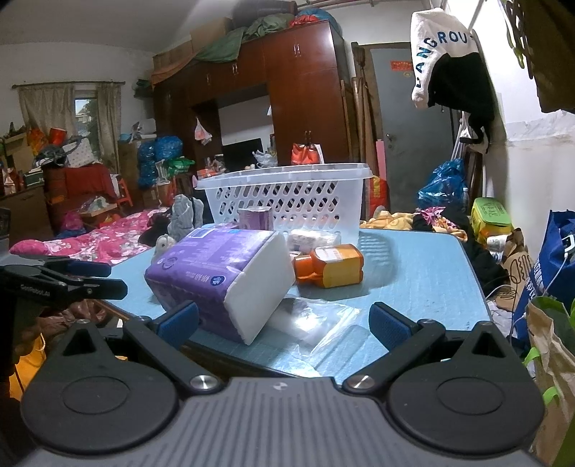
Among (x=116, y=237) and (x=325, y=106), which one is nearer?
(x=116, y=237)

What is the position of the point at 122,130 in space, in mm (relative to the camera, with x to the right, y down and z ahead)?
(-2364, -1604, 3126)

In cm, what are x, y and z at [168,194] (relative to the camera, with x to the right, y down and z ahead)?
(-140.1, -55.0, 294.8)

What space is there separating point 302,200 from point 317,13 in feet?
9.59

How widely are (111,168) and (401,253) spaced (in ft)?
12.75

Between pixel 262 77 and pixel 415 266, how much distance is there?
2.77m

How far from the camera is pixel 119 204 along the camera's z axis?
9.478 feet

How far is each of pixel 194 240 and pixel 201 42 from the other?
3539mm

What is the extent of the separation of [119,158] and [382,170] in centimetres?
342.9

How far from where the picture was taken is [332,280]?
0.29 m

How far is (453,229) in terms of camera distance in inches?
40.43

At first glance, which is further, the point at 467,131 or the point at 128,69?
the point at 128,69

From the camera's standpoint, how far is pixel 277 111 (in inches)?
99.04

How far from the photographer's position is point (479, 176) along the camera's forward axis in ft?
4.17

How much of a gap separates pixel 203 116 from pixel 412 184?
2657 mm

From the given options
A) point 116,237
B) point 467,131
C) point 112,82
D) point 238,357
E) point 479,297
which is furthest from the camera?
point 112,82

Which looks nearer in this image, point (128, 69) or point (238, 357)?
point (238, 357)

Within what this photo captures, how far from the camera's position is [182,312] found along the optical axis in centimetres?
11.1

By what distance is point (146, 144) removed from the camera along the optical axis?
118.33 inches

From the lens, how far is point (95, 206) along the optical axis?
2.39m

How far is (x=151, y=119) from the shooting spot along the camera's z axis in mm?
3266

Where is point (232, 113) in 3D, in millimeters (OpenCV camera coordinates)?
(-711, -1713, 3262)

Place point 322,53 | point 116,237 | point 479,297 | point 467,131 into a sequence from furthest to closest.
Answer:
point 322,53 → point 116,237 → point 467,131 → point 479,297
